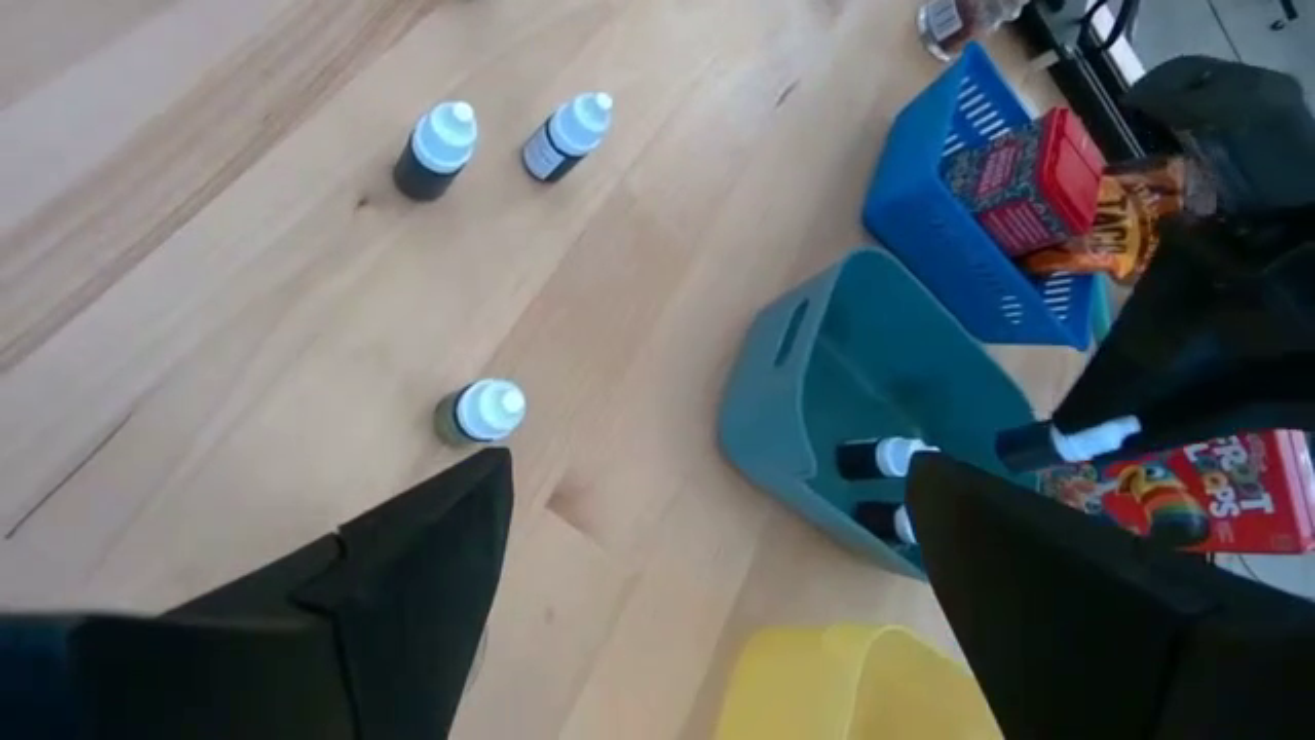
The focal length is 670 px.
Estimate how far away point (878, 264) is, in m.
0.282
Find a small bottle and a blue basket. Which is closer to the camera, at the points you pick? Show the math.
Small bottle: pixel (568, 136), depth: about 23.5 cm
Blue basket: pixel (1016, 309), depth: about 36.7 cm
Depths: 23.5 < 36.7
Closer to the camera: small bottle
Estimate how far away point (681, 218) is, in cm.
29.9
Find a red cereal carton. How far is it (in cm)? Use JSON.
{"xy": [1213, 496], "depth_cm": 35.4}
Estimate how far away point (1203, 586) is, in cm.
6.3
